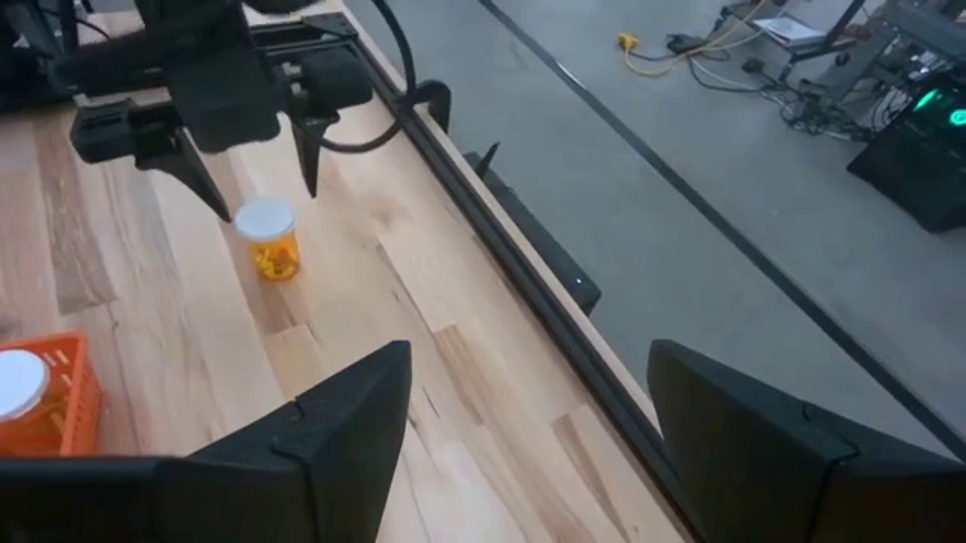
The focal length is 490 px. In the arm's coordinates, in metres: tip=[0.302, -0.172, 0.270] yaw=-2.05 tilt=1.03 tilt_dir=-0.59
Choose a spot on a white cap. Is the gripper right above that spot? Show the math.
White cap: pixel (24, 374)
Where the gripper would land: below the image
Error right in the image ≈ -0.252 m
Error up in the image ≈ 0.080 m
Image right, in the arm's axes = (cos(yaw), sin(yaw)) = (cos(-2.05), sin(-2.05)) = (-0.461, -0.887)
Image up, in the arm's axes = (-sin(yaw), cos(yaw)) = (0.887, -0.461)
Move = error right × image right + error up × image up = -0.252 × (-0.461, -0.887) + 0.080 × (0.887, -0.461) = (0.187, 0.187) m
New position = tip + move = (0.302, -0.172) + (0.187, 0.187) = (0.489, 0.015) m
Length of the move = √(0.187² + 0.187²) = 0.264 m
Lined up (within 0.02 m)? 0.264 ≥ 0.02, so no
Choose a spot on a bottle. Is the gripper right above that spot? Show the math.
Bottle: pixel (41, 435)
Where the gripper would land: below the image
Error right in the image ≈ -0.264 m
Error up in the image ≈ 0.063 m
Image right, in the arm's axes = (cos(yaw), sin(yaw)) = (cos(-2.05), sin(-2.05)) = (-0.461, -0.887)
Image up, in the arm's axes = (-sin(yaw), cos(yaw)) = (0.887, -0.461)
Move = error right × image right + error up × image up = -0.264 × (-0.461, -0.887) + 0.063 × (0.887, -0.461) = (0.178, 0.205) m
New position = tip + move = (0.302, -0.172) + (0.178, 0.205) = (0.480, 0.033) m
Length of the move = √(0.178² + 0.205²) = 0.271 m
Lined up (within 0.02 m)? 0.271 ≥ 0.02, so no
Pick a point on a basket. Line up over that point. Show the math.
Basket: pixel (62, 349)
Where the gripper would land: below the image
Error right in the image ≈ -0.253 m
Error up in the image ≈ 0.108 m
Image right, in the arm's axes = (cos(yaw), sin(yaw)) = (cos(-2.05), sin(-2.05)) = (-0.461, -0.887)
Image up, in the arm's axes = (-sin(yaw), cos(yaw)) = (0.887, -0.461)
Move = error right × image right + error up × image up = -0.253 × (-0.461, -0.887) + 0.108 × (0.887, -0.461) = (0.212, 0.175) m
New position = tip + move = (0.302, -0.172) + (0.212, 0.175) = (0.514, 0.003) m
Length of the move = √(0.212² + 0.175²) = 0.275 m
Lined up before the move (within 0.02 m)? 0.275 ≥ 0.02, so no
